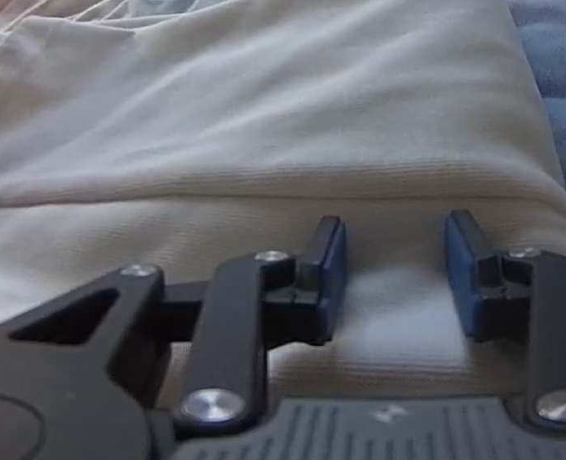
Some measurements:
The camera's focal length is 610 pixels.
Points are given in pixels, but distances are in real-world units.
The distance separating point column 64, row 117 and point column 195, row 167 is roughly 9 centimetres.
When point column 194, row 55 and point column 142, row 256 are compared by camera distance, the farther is point column 194, row 55.
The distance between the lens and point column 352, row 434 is 6 centimetres.
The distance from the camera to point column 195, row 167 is 17 centimetres.
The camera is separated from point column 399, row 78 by 20 centimetres.
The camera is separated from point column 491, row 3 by 22 centimetres.
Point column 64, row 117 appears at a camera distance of 24 centimetres.
